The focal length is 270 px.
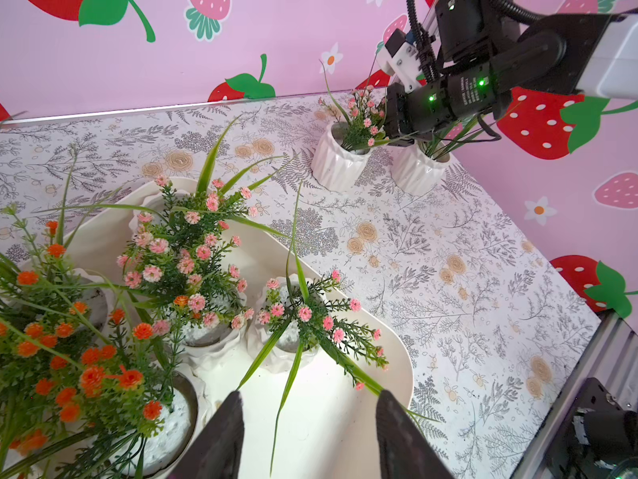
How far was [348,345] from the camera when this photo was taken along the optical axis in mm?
231

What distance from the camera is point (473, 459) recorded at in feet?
1.094

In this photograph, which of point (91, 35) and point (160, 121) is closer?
point (91, 35)

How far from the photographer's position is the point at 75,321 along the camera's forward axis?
16.6 cm

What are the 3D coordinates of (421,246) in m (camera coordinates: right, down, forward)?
(0.184, 0.013, 0.484)

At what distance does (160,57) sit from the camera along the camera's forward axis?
1.408 feet

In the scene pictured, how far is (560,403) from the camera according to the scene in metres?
0.412

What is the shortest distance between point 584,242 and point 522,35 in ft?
1.709

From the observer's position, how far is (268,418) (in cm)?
28.6

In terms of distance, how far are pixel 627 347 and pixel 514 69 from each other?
0.595 meters

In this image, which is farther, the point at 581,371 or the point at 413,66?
the point at 581,371

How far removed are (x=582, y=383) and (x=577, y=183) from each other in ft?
1.184

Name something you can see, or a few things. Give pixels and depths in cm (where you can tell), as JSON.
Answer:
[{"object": "storage box", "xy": [403, 364], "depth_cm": 29.2}, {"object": "grass blade", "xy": [284, 398]}]

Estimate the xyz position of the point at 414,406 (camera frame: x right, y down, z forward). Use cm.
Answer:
(12.3, 20.3, 34.3)

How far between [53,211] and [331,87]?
0.590 metres

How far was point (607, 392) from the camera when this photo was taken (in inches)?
17.20

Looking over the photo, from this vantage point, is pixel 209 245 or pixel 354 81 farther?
pixel 354 81

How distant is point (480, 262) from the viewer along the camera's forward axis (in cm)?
51.0
